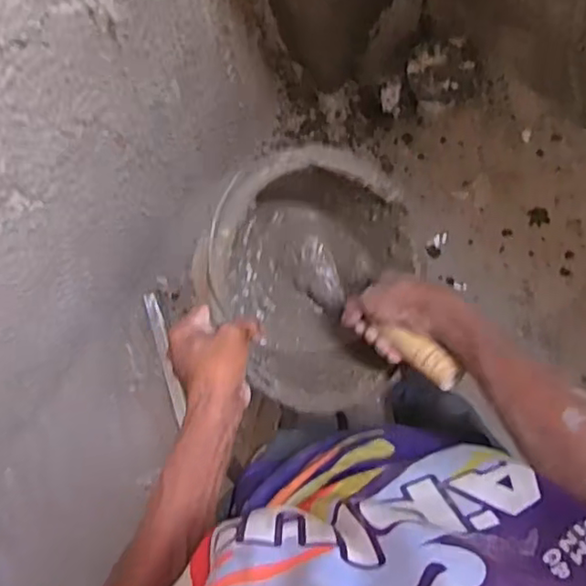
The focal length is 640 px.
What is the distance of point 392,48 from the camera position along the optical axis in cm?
126.7

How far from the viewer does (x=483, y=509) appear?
367 mm

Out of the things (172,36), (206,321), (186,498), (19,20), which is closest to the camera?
(186,498)

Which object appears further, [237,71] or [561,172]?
[561,172]

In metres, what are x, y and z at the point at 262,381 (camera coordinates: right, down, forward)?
(-0.027, 0.081, 0.583)

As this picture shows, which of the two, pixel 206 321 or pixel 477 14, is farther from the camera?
pixel 477 14

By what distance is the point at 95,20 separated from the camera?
692 millimetres

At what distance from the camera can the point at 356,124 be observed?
136.4 centimetres

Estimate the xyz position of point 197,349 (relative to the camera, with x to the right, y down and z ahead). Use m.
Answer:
(-0.076, 0.045, 0.514)

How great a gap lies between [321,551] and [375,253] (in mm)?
403

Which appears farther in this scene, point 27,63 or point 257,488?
point 27,63

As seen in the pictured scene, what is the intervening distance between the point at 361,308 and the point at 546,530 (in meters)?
0.310

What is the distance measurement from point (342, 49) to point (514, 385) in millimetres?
771

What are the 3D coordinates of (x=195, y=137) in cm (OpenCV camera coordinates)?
(-16.3, -26.5, 108.1)

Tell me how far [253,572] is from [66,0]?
57.1cm

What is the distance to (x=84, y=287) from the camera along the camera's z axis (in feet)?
3.791

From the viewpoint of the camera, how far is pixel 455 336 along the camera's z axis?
54.2 cm

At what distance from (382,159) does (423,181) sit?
0.100 metres

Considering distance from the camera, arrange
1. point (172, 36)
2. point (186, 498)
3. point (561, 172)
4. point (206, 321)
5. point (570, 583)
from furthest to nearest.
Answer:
point (561, 172) → point (172, 36) → point (206, 321) → point (186, 498) → point (570, 583)

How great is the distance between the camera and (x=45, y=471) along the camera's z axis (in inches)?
58.34

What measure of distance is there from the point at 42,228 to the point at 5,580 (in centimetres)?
103.1

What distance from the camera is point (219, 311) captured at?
552mm

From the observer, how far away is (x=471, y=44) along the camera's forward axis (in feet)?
4.132
